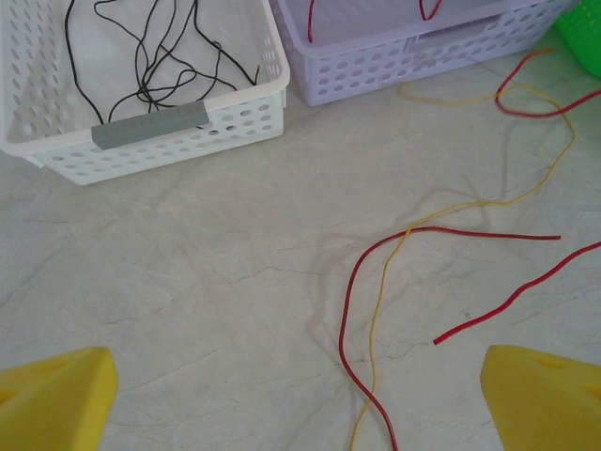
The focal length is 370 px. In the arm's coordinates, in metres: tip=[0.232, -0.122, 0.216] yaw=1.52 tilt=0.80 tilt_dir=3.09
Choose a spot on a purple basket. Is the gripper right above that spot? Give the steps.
Purple basket: pixel (394, 56)
Going straight down, the gripper lands at: (297, 363)
Error right in the picture ≈ 0.084 m
Error up in the picture ≈ 0.236 m
Picture right, in the arm's axes = (cos(yaw), sin(yaw)) = (cos(1.52), sin(1.52)) = (0.051, 0.999)
Picture up, in the arm's axes = (-sin(yaw), cos(yaw)) = (-0.999, 0.051)
Move = error right × picture right + error up × picture up = 0.084 × (0.051, 0.999) + 0.236 × (-0.999, 0.051) = (-0.231, 0.096) m
Target = tip + move = (0.232, -0.122) + (-0.231, 0.096) = (0.001, -0.026) m
Distance to move = √((-0.231)² + 0.096²) = 0.250 m
Lined up (within 0.02 m)? 0.250 ≥ 0.02, so no
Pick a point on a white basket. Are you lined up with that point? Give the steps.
White basket: pixel (236, 123)
Going straight down, the gripper lands at: (297, 363)
Error right in the picture ≈ -0.046 m
Error up in the picture ≈ 0.180 m
Picture right, in the arm's axes = (cos(yaw), sin(yaw)) = (cos(1.52), sin(1.52)) = (0.051, 0.999)
Picture up, in the arm's axes = (-sin(yaw), cos(yaw)) = (-0.999, 0.051)
Move = error right × picture right + error up × picture up = -0.046 × (0.051, 0.999) + 0.180 × (-0.999, 0.051) = (-0.182, -0.037) m
Target = tip + move = (0.232, -0.122) + (-0.182, -0.037) = (0.050, -0.159) m
Distance to move = √((-0.182)² + (-0.037)²) = 0.186 m
Lined up (within 0.02 m)? 0.186 ≥ 0.02, so no
